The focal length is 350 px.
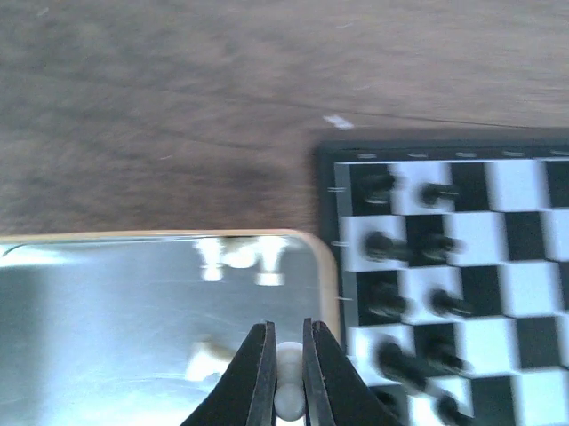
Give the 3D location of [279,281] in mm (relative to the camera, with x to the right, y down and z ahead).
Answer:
(-5, 39, 208)

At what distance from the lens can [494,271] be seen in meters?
0.207

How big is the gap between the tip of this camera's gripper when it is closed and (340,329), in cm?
10.8

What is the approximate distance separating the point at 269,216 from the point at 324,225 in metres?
0.036

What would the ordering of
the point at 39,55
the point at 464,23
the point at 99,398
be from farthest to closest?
the point at 464,23 → the point at 39,55 → the point at 99,398

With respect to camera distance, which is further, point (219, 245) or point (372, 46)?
point (372, 46)

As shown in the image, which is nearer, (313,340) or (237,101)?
(313,340)

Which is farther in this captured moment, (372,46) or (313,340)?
(372,46)

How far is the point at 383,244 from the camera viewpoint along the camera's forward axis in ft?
0.664

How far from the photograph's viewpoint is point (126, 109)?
0.707ft

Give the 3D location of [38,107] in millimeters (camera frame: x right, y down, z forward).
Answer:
(-153, -66, 211)

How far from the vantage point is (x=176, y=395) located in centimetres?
19.6

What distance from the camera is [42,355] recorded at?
0.193 meters

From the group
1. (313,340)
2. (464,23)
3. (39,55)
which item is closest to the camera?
(313,340)

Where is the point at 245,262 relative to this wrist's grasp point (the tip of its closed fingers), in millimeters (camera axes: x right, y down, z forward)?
(-25, -8, 109)

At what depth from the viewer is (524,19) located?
9.78 inches

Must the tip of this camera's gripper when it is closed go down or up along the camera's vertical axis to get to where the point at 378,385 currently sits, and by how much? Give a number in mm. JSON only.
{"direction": "down", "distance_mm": 60}

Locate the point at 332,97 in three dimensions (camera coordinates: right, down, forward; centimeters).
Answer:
(2.9, -7.8, 22.9)

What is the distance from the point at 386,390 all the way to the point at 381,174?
4.85 inches

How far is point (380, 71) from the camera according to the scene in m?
0.234

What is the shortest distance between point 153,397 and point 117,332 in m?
0.042

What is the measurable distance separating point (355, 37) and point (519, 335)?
215 millimetres

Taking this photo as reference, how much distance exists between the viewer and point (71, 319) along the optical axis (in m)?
0.197

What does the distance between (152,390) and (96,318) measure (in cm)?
5.2

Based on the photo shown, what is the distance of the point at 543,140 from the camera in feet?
0.726

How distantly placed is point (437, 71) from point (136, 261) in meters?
0.232

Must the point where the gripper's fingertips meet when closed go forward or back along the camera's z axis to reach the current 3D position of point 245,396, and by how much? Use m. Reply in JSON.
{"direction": "back", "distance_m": 0.037}
